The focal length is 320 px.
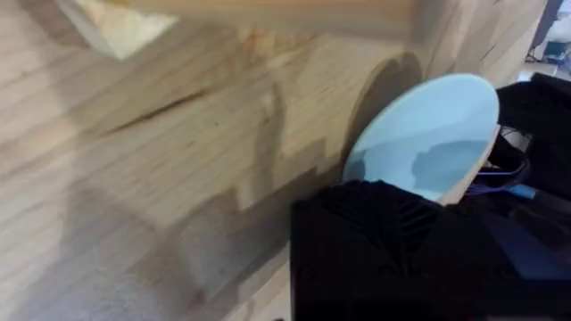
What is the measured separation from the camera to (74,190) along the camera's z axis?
0.082 m

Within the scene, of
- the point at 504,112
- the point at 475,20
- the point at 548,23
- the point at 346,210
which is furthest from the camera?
the point at 548,23

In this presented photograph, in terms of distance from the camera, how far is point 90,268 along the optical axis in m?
0.093

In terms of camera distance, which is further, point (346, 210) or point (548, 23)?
point (548, 23)

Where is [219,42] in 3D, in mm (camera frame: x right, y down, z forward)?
(-19, -37, 98)

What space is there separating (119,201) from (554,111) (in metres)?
0.283

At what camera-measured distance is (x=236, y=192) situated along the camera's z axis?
13.0 cm

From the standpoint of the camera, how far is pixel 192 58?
0.093 metres

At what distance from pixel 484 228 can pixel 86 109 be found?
16.0cm

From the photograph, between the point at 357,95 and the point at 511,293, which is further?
the point at 357,95

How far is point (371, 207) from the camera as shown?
16.6 cm

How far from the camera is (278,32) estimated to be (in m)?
0.115

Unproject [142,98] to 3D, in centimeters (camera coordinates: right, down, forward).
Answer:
(-3.7, -1.7, 8.7)

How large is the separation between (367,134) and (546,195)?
2383mm

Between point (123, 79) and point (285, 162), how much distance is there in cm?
8.0

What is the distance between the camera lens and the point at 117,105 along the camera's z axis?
0.082 m

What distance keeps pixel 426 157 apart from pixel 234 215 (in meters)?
0.131

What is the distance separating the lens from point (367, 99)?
178 millimetres

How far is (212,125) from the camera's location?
10.8cm

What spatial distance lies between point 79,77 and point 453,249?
145mm

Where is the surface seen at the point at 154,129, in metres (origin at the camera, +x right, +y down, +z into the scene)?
(-0.036, -0.010, 0.093)

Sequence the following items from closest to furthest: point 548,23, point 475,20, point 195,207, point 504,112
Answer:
point 195,207 → point 504,112 → point 475,20 → point 548,23
